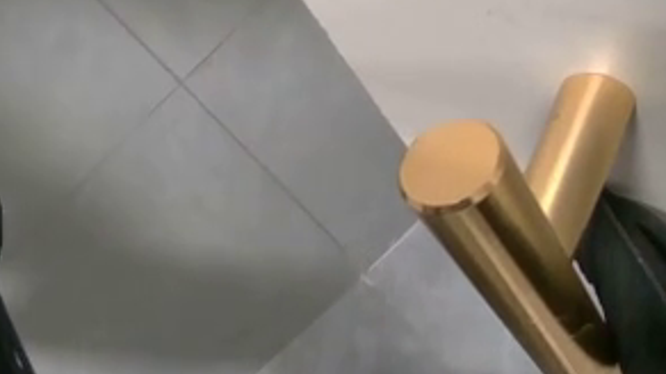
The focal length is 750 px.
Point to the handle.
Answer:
[534,261]

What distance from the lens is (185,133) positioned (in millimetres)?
711

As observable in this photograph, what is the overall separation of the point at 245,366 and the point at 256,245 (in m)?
0.224

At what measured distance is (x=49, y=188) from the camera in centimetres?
68.7

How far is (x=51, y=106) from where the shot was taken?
2.054 feet

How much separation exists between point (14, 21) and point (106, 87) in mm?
100

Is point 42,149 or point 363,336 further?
point 363,336

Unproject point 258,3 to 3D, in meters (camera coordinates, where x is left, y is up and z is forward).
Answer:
(0.064, 0.155, 0.645)

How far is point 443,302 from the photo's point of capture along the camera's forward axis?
90.7 centimetres

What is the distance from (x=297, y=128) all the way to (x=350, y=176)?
0.102m

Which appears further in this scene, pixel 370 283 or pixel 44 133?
pixel 370 283

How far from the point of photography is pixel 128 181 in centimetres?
72.1

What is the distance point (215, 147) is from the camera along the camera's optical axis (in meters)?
0.737

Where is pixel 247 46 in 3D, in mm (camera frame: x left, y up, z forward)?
(76, 123, 668)

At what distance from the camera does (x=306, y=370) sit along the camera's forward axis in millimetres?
988

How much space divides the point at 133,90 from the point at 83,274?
245 millimetres

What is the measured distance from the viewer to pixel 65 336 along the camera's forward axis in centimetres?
82.6
